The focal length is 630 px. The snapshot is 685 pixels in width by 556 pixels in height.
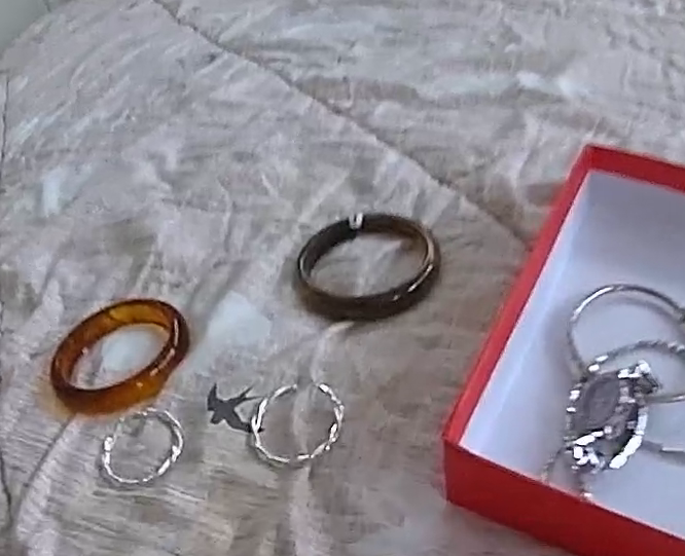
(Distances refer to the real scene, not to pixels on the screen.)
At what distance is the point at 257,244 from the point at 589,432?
0.208m

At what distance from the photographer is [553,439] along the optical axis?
8.84 inches

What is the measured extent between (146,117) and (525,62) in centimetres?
34.0

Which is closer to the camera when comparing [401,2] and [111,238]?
[111,238]

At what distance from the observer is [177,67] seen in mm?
667

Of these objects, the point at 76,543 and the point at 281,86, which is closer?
the point at 76,543

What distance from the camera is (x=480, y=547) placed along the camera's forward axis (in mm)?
193

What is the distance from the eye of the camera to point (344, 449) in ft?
0.772

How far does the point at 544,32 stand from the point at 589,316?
40.4 cm

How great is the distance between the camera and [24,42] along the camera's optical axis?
1088 mm

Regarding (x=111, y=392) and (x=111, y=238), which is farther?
(x=111, y=238)

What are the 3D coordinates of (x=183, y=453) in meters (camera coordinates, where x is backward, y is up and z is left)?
(-0.250, -0.072, 0.066)

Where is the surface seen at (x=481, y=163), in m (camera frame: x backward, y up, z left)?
(-0.377, 0.072, -0.085)

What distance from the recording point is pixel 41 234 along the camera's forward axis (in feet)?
1.446

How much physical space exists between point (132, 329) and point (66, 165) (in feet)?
0.939

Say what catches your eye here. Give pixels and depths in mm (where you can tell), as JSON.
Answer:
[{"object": "red box", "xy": [508, 344], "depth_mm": 238}, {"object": "watch", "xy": [611, 414], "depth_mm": 227}, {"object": "amber bangle", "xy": [123, 359]}, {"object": "dark brown bangle", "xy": [368, 269]}]

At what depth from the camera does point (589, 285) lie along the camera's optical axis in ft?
0.937

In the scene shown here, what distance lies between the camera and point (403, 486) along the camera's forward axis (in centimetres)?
21.8
